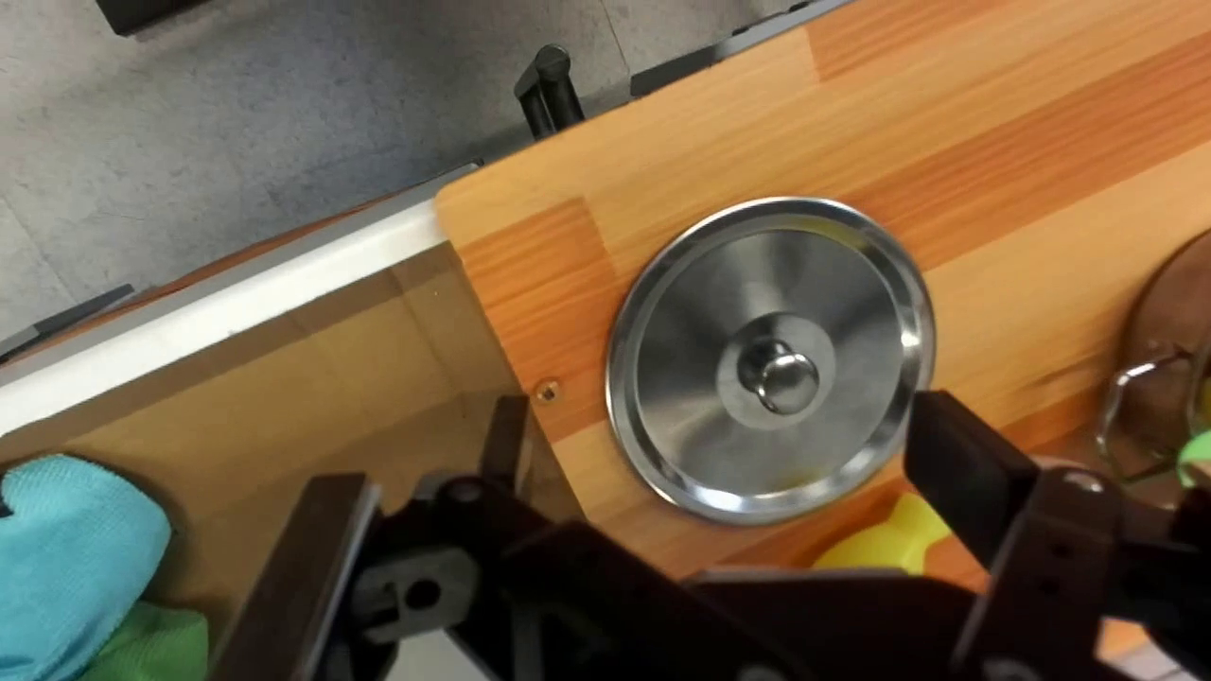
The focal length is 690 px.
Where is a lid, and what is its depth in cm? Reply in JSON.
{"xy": [699, 396], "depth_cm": 20.0}
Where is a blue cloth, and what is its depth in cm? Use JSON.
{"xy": [76, 548], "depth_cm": 25.0}
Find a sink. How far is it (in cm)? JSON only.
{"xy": [342, 378], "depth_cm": 28.2}
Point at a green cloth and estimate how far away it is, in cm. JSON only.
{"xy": [157, 637], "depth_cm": 26.8}
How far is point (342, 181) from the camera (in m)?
0.728
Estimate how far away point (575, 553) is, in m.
0.092
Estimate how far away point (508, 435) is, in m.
0.138
